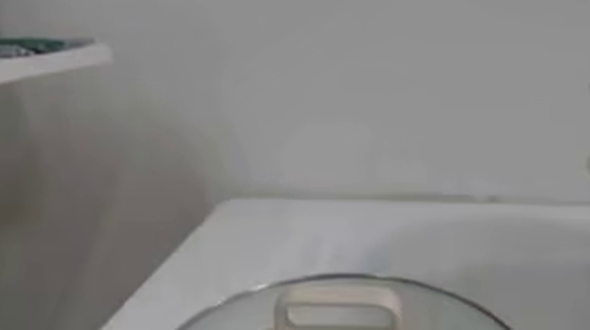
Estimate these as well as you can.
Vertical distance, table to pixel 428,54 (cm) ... 18
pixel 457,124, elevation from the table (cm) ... 10
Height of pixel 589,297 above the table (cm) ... 0
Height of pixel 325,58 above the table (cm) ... 18
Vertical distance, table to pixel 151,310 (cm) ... 0
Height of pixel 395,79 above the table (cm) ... 15
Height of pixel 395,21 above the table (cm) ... 22
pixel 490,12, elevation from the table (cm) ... 23
